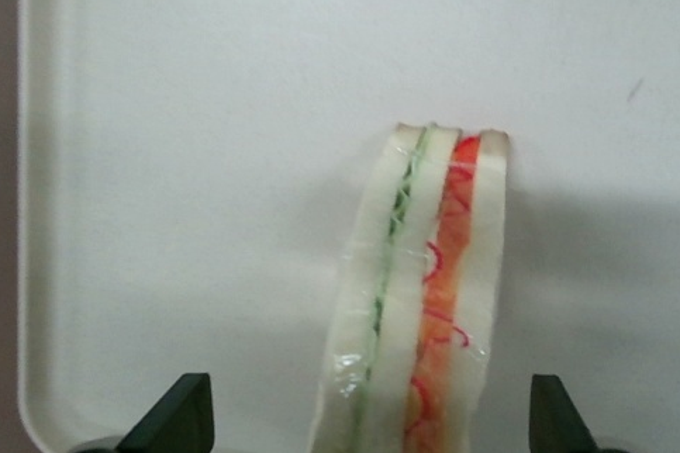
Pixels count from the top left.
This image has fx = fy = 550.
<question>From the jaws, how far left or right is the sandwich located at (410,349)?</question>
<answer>right: 0.010m</answer>
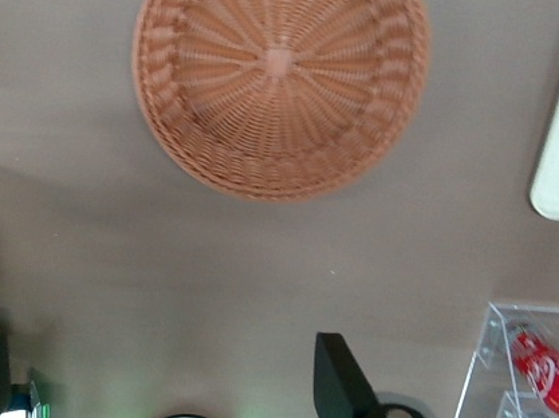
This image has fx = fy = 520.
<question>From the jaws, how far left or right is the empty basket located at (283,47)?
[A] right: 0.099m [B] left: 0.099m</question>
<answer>A</answer>
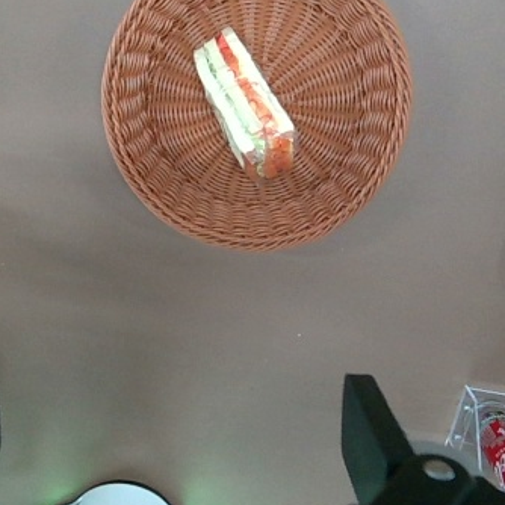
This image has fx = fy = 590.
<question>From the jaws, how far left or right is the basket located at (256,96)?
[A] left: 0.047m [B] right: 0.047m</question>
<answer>B</answer>
